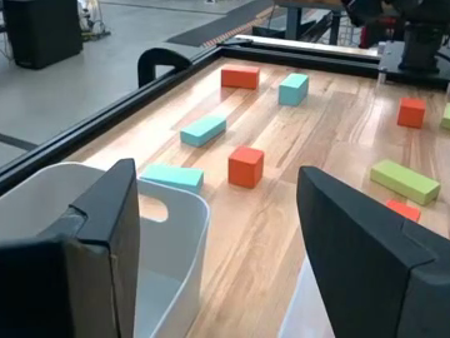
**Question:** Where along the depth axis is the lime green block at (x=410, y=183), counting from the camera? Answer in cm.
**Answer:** approx. 40 cm

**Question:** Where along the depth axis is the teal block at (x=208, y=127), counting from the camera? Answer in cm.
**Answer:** approx. 51 cm

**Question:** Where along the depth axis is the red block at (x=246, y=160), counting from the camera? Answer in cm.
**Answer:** approx. 41 cm

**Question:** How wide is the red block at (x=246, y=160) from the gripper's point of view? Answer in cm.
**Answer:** approx. 3 cm

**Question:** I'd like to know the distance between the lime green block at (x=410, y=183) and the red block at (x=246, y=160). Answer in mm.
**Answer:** approx. 164 mm

